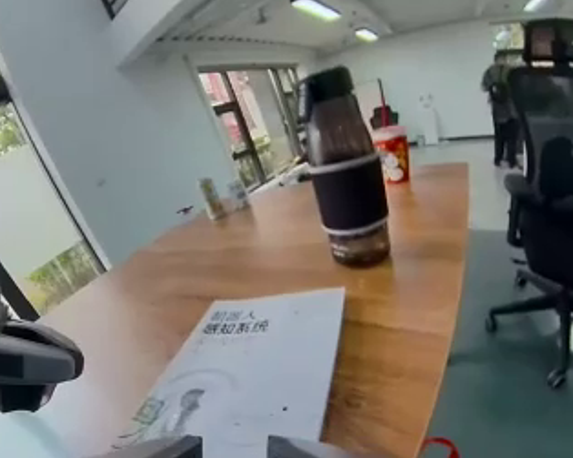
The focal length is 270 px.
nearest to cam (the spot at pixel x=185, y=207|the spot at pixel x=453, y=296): spot at pixel x=453, y=296
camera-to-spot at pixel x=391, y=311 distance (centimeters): 29.1
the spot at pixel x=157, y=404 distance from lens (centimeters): 22.2
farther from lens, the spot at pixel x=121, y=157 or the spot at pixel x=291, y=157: spot at pixel x=291, y=157
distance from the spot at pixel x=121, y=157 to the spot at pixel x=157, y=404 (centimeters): 323.1
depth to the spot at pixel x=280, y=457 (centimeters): 7.8
